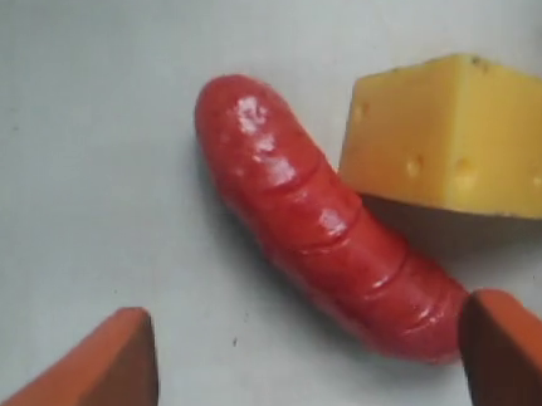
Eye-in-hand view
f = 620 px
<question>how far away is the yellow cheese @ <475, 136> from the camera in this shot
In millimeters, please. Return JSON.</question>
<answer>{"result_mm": 139}</answer>
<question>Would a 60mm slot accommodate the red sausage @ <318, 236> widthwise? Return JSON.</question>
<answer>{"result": true}</answer>
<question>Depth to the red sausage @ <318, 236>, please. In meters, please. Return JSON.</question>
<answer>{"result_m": 0.149}</answer>
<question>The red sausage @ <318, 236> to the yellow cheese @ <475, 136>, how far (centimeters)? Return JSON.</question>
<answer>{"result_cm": 4.3}</answer>
